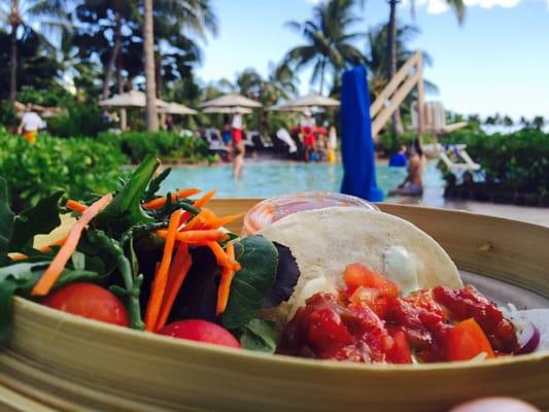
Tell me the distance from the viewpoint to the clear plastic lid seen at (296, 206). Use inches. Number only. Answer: 21.2
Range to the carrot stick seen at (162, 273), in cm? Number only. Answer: 34.3
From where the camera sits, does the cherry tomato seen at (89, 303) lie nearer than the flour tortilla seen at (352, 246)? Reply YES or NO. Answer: YES
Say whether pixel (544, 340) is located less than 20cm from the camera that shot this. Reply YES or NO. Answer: NO
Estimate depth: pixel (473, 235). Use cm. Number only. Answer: 55.1
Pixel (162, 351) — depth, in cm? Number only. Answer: 28.1
